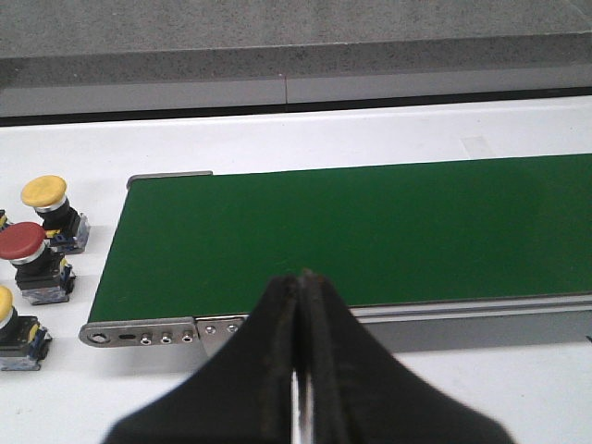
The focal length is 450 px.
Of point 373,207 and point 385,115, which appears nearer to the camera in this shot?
point 373,207

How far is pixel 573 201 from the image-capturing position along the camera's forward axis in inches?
15.20

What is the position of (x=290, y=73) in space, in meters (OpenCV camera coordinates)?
(-0.008, -0.161, 0.572)

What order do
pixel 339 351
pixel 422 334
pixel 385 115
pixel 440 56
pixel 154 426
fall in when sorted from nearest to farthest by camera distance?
1. pixel 154 426
2. pixel 339 351
3. pixel 422 334
4. pixel 440 56
5. pixel 385 115

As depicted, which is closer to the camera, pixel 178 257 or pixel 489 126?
pixel 178 257

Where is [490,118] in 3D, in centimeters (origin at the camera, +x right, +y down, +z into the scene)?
(25.0, -10.7, 59.0)

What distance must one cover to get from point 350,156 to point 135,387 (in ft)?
1.092

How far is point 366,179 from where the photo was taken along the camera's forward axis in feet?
1.359

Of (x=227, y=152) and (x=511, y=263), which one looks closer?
(x=511, y=263)

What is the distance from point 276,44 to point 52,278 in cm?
34.9

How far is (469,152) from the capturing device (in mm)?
544

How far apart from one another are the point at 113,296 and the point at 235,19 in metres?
0.406

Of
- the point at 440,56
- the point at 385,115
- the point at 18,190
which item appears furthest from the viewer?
the point at 385,115

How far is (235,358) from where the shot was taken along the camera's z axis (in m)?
0.076

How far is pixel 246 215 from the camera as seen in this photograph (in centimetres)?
39.0

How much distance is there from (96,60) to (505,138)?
0.504m

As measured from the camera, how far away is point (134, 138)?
57.9 cm

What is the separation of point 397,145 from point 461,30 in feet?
0.527

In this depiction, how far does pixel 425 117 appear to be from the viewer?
0.597 m

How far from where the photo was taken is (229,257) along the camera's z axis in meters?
0.357

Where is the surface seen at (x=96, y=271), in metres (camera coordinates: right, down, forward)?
(-0.191, 0.067, 0.436)

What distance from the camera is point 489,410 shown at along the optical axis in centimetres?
33.6

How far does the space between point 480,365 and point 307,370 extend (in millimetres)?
317
